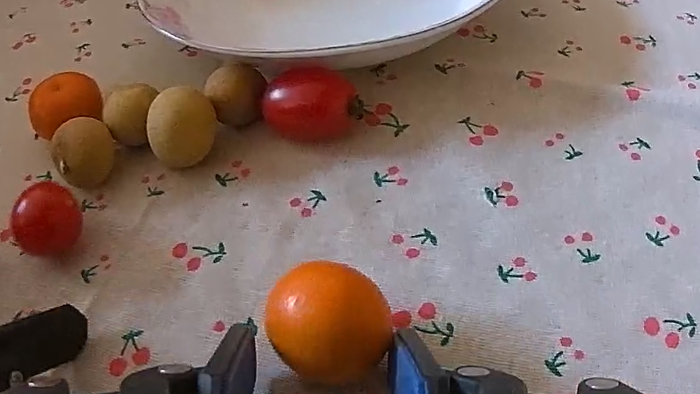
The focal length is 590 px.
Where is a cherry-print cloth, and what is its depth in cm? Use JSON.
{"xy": [648, 177], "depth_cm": 19.9}
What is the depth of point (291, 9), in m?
0.29
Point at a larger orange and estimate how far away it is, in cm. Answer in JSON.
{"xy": [330, 325], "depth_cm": 13.2}
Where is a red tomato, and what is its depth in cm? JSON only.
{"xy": [46, 220], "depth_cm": 19.1}
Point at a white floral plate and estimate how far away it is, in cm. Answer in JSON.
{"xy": [347, 8], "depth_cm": 28.1}
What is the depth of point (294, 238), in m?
0.20
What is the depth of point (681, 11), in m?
0.26
